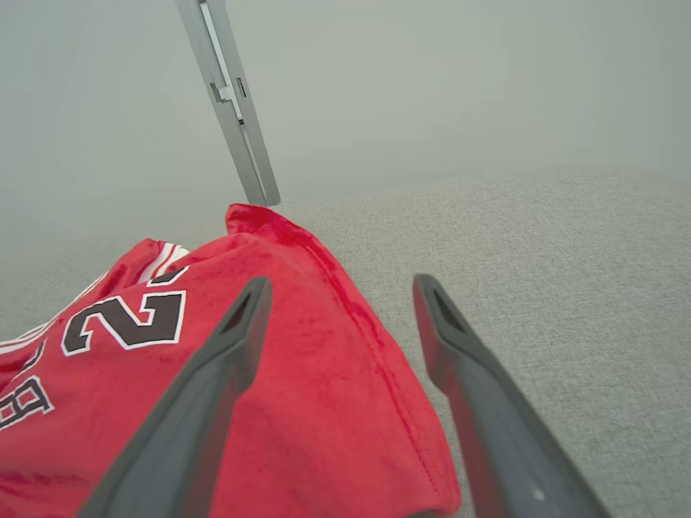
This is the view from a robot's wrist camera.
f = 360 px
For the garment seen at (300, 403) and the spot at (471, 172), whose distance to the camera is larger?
The spot at (471, 172).

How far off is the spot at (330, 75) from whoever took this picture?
66.4 centimetres.

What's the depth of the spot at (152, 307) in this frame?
23.6 centimetres.

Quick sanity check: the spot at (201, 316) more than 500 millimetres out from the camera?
No.

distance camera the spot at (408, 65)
65.3 centimetres.

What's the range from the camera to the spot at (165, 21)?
62.0 centimetres.

